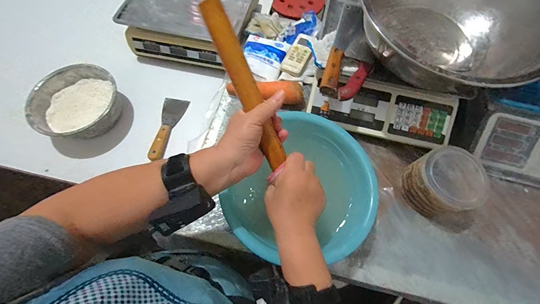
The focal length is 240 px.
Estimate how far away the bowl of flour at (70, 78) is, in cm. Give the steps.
Edges: (25, 102), (122, 102)
True size ≈ 24.8 cm
Size in pixels = 122 - 25 = 97 px
Distance = focal length * true size / size in pixels = 240 * 24.8 / 97 = 61.4 cm
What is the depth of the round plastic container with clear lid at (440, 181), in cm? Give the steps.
Edges: (401, 182), (489, 182)
True size ≈ 17.7 cm
Size in pixels = 489 - 401 = 88 px
Distance = focal length * true size / size in pixels = 240 * 17.7 / 88 = 48.3 cm
